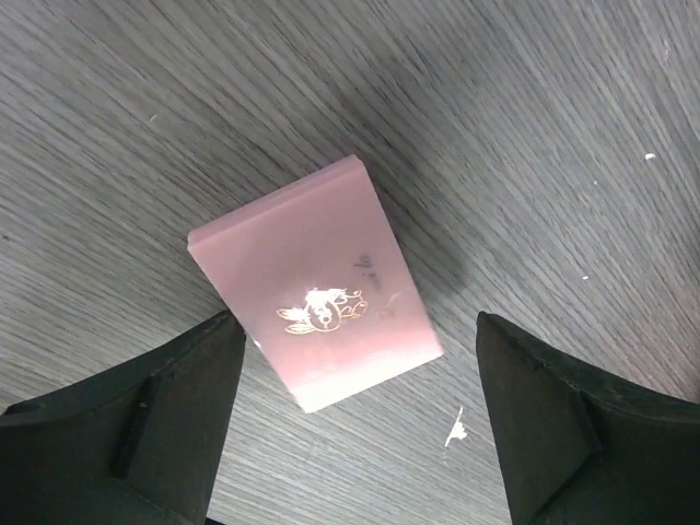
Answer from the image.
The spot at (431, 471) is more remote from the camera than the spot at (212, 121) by 9 cm.
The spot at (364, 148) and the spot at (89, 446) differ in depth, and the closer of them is the spot at (89, 446).
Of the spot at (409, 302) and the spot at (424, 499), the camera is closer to the spot at (409, 302).
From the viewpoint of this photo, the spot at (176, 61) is 11 cm away.
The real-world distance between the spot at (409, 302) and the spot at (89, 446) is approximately 9 cm.
